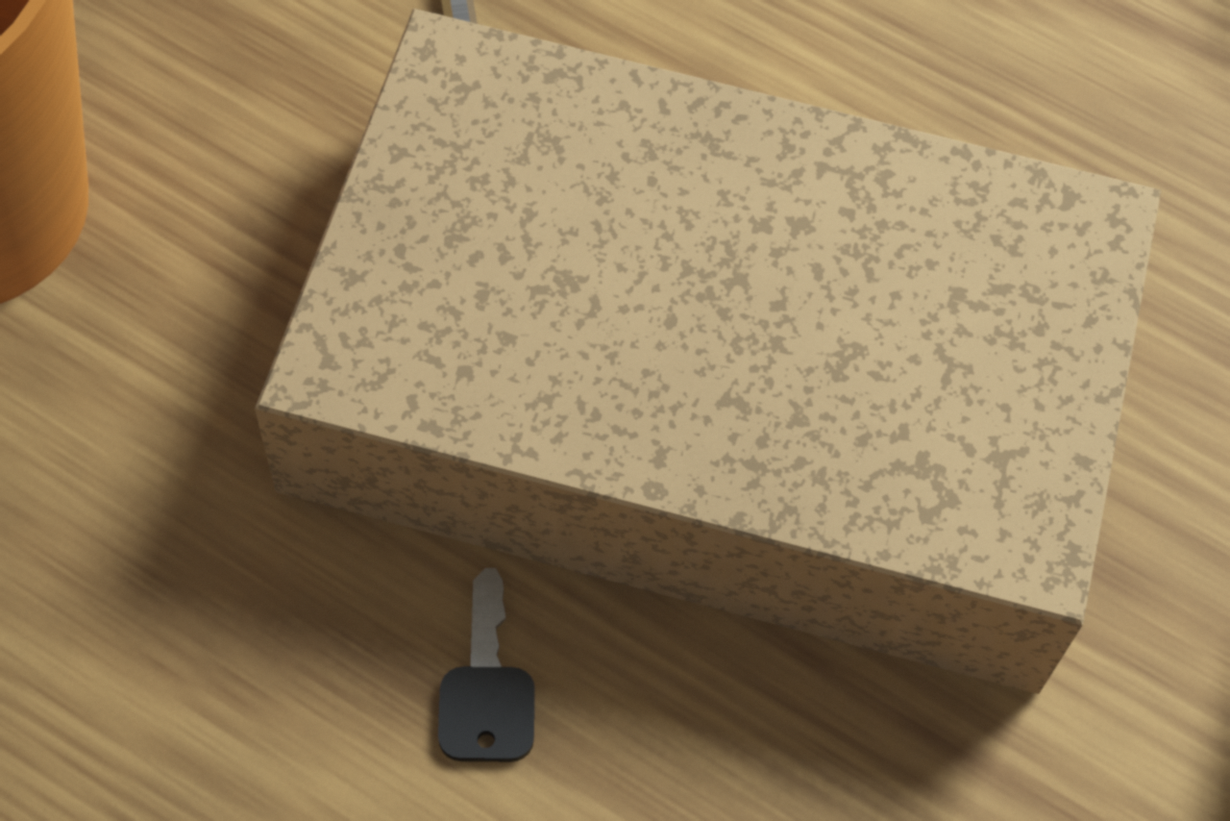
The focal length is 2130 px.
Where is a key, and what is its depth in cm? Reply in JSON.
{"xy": [486, 690], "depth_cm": 46.9}
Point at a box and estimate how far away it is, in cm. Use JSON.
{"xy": [719, 349], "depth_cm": 46.4}
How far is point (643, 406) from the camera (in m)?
0.457
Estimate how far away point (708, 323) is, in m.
0.467
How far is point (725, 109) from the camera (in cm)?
49.3
